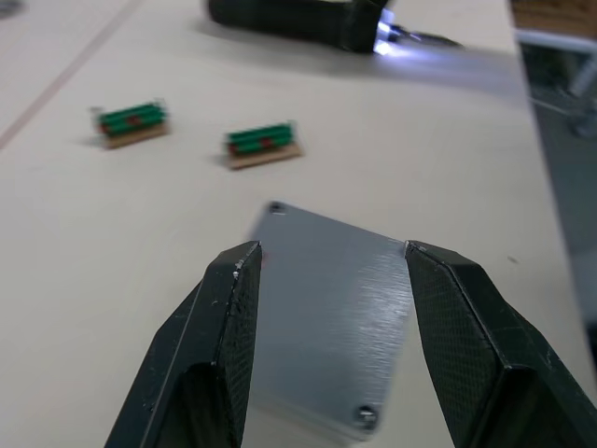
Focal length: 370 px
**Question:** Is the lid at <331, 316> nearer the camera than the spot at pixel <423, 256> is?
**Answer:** No.

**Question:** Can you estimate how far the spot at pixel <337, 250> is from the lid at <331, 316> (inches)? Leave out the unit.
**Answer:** 1.2

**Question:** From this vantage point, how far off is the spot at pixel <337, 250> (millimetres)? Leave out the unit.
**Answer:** 155

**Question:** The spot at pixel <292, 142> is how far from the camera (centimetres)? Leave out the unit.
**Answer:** 26.4

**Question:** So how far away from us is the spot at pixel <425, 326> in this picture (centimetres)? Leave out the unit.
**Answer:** 8.5

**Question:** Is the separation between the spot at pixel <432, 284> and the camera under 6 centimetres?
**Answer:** No.

